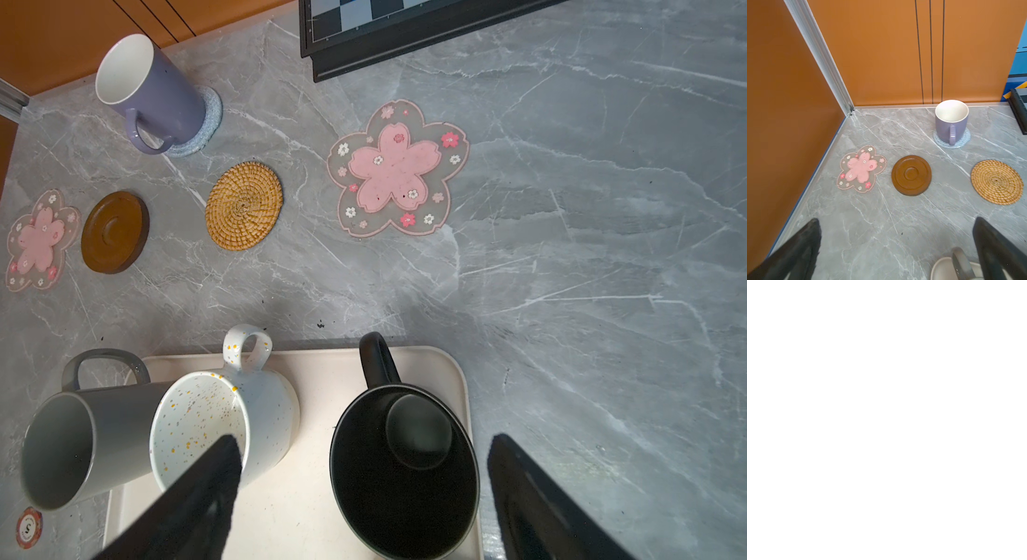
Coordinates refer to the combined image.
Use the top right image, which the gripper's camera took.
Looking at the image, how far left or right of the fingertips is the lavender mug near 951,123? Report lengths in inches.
Right by 5.6 in
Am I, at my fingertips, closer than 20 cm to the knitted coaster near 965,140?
No
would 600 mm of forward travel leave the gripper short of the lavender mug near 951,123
No
